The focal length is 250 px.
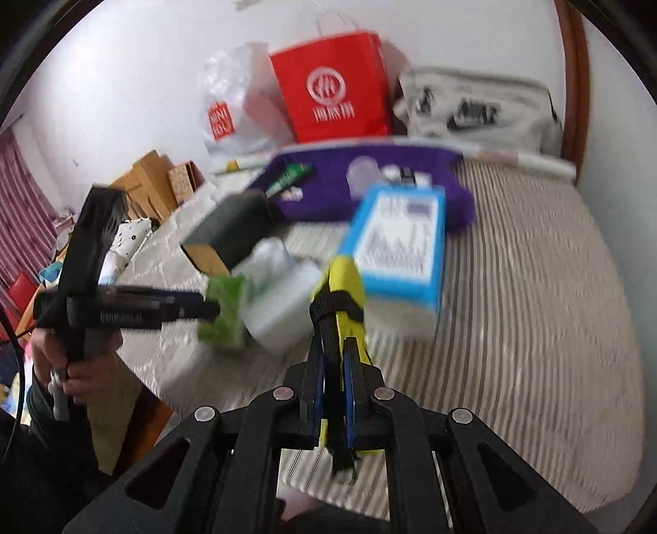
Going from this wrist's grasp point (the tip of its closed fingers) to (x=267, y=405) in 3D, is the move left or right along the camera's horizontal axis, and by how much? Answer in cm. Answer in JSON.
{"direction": "left", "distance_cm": 2.1}

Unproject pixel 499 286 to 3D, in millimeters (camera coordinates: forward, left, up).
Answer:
(224, -173, -7)

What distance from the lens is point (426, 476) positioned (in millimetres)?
41

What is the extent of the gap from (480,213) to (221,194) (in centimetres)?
52.9

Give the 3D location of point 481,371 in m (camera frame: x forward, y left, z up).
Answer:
(0.177, -0.124, -0.077)

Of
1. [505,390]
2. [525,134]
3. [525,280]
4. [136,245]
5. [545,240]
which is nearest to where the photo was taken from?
[505,390]

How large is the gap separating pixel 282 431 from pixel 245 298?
191mm

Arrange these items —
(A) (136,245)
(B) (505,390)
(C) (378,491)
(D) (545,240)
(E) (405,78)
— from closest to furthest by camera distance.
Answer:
(C) (378,491) → (B) (505,390) → (D) (545,240) → (E) (405,78) → (A) (136,245)

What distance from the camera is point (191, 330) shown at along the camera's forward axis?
10.82 inches

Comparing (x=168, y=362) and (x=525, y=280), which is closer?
(x=525, y=280)

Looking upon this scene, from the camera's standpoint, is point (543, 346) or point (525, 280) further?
point (525, 280)

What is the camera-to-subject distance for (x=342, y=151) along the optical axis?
1.483 ft

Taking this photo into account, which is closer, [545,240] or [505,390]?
[505,390]

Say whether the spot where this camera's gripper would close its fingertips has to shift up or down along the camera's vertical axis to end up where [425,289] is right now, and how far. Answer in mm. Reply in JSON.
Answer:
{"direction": "up", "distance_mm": 29}

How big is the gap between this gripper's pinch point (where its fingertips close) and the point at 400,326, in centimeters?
8.6

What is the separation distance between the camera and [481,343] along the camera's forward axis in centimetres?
19.2

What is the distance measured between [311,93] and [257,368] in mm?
549

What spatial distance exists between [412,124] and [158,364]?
1.982 feet

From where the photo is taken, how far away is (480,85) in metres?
0.317

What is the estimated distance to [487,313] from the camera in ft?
0.686

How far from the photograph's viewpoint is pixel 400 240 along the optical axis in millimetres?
209

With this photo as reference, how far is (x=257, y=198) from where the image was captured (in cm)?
32.9

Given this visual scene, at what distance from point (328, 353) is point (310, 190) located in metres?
0.359

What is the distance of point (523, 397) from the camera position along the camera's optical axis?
150mm

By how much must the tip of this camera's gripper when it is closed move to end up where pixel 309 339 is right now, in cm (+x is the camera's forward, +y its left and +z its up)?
(10.8, 2.4, -2.1)

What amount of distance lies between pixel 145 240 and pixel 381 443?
141.2 cm

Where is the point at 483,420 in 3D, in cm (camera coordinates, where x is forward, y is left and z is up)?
(15.1, -11.8, -11.1)
